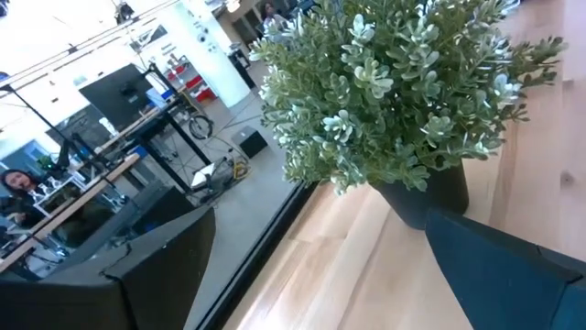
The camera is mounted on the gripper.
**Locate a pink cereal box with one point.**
This photo doesn't show any pink cereal box.

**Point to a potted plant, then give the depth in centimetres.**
(394, 101), 18.9 centimetres

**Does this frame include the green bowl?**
No.

